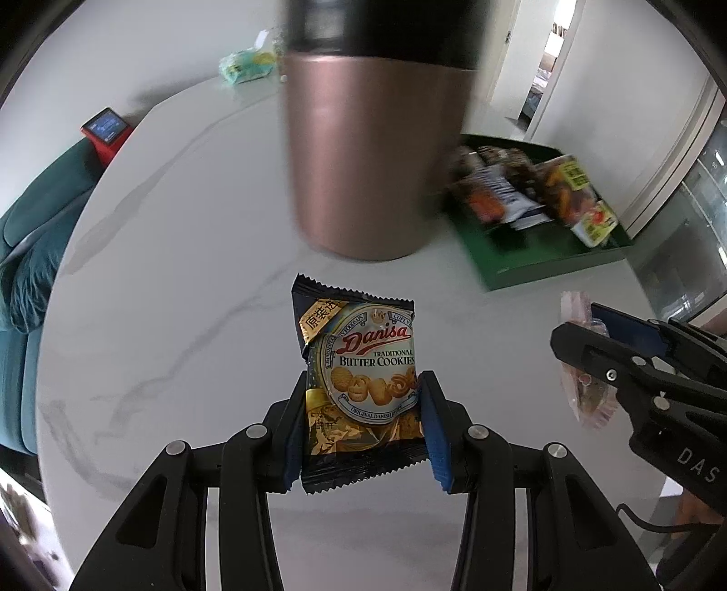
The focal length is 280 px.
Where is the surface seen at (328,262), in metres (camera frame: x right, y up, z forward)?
(-0.031, 0.036, 0.234)

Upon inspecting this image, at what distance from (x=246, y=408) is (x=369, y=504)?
0.107 meters

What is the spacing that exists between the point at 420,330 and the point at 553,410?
14.0 cm

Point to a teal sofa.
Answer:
[27, 255]

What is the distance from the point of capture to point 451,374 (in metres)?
0.197

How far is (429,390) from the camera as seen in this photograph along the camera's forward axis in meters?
0.101

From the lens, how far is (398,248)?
0.228m

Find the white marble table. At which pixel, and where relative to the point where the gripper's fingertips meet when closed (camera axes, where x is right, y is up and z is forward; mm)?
(181, 296), offset (-162, 43, 79)

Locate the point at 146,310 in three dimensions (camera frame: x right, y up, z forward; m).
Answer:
(-0.202, -0.004, 0.200)

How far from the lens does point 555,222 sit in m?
0.288

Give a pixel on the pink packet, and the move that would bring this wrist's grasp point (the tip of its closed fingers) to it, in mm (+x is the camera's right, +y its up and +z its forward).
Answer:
(585, 391), offset (103, -5, -36)

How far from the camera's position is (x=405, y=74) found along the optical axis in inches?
4.04

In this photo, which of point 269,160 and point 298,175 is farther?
point 269,160

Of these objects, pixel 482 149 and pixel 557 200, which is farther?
pixel 482 149

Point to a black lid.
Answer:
[382, 30]

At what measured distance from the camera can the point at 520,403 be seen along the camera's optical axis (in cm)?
18.8

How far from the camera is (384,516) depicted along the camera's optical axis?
0.482 ft

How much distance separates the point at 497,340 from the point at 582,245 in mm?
215

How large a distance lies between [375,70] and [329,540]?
0.276 meters

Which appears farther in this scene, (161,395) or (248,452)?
(161,395)

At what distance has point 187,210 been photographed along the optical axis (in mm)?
257
